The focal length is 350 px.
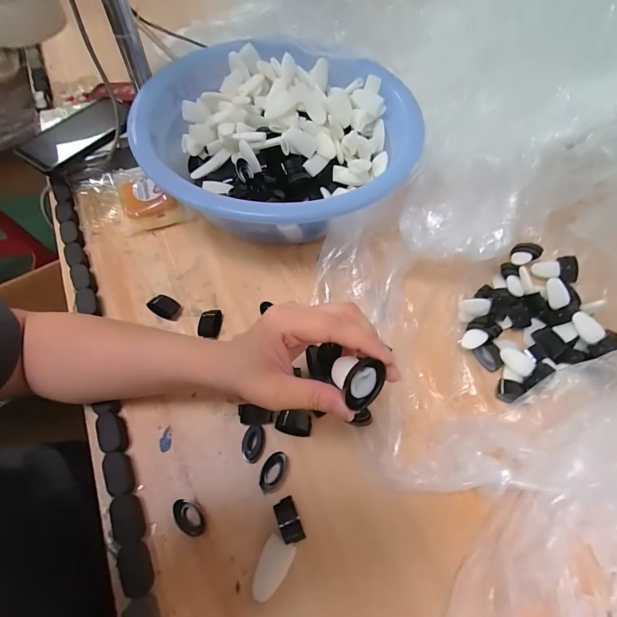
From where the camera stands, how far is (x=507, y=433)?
319 mm

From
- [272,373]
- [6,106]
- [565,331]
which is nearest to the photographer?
[272,373]

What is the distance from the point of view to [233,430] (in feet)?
1.115

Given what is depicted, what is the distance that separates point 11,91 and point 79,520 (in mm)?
1312

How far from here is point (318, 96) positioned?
1.637 feet

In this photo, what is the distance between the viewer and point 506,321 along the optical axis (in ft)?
1.313

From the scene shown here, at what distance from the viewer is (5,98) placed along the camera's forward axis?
1087 mm

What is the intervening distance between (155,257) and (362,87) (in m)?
0.362

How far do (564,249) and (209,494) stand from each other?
50.1cm

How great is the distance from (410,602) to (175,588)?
0.187 m

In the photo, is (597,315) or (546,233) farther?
(546,233)

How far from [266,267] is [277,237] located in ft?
0.150

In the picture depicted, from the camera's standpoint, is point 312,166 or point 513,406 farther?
point 312,166

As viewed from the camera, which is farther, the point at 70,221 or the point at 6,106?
the point at 6,106

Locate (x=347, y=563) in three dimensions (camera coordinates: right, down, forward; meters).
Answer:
(0.033, 0.214, 0.297)

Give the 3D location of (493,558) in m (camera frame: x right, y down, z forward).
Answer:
(0.147, 0.199, 0.281)

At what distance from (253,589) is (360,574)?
8.7 centimetres

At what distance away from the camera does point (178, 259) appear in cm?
44.9

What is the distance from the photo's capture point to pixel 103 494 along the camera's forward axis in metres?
0.317

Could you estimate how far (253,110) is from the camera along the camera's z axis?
1.633 feet

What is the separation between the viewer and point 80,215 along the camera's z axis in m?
0.483

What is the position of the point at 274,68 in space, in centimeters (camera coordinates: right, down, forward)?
(-4.9, -34.4, 50.5)

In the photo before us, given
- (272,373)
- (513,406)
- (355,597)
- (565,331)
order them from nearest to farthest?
(272,373) < (355,597) < (513,406) < (565,331)
